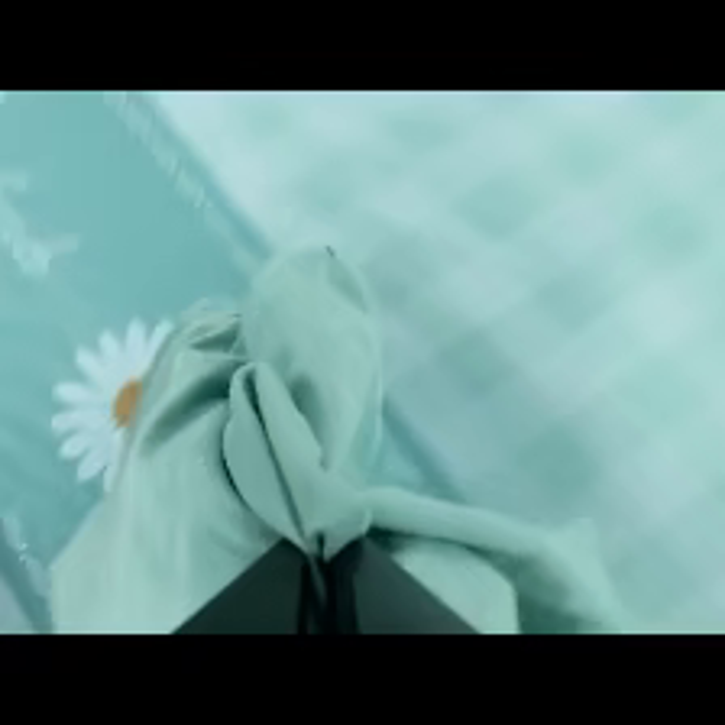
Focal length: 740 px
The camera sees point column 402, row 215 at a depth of 491 millimeters.
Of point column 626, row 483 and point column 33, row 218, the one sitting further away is point column 33, row 218.
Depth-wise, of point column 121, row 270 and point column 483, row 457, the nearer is point column 483, row 457.
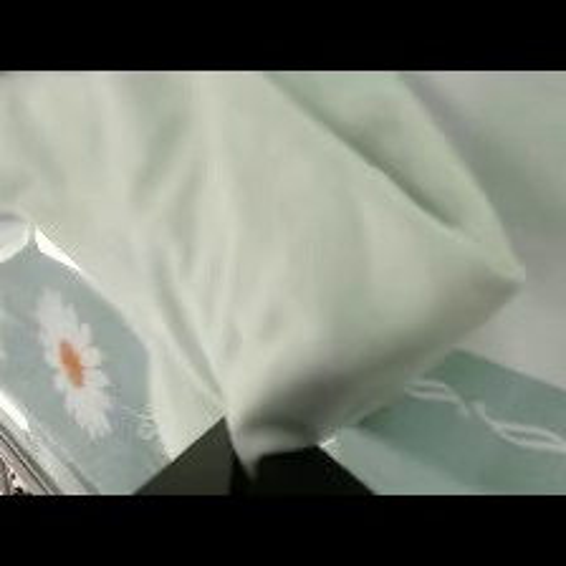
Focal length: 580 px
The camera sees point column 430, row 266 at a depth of 177 millimeters.
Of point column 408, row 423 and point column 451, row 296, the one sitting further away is point column 408, row 423.
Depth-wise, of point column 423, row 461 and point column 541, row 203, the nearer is point column 541, row 203.
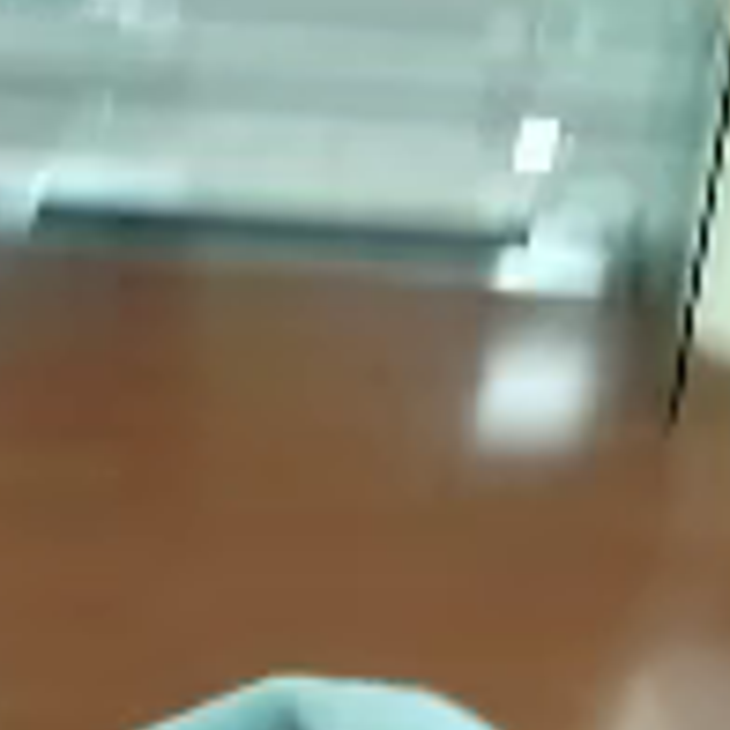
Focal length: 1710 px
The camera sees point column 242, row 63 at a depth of 1349 millimeters.
